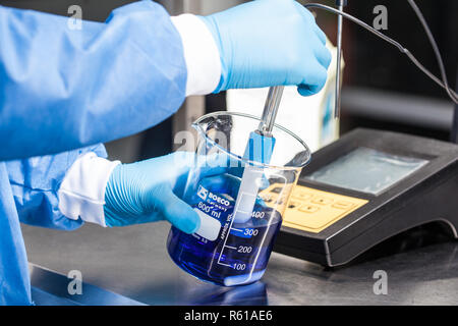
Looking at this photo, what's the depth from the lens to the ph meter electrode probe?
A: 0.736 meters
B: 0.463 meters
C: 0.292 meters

A

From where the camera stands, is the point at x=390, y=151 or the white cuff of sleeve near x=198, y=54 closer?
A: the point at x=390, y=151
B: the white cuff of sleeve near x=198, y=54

B

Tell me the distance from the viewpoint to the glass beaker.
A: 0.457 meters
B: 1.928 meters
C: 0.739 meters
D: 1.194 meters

C

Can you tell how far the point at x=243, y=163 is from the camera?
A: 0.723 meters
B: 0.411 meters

A

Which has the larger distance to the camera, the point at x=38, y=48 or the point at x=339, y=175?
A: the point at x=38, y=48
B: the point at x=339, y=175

B

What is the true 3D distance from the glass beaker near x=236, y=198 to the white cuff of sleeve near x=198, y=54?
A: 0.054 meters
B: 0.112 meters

B

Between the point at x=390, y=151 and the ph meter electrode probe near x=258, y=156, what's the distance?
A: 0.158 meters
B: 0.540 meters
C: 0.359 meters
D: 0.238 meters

D

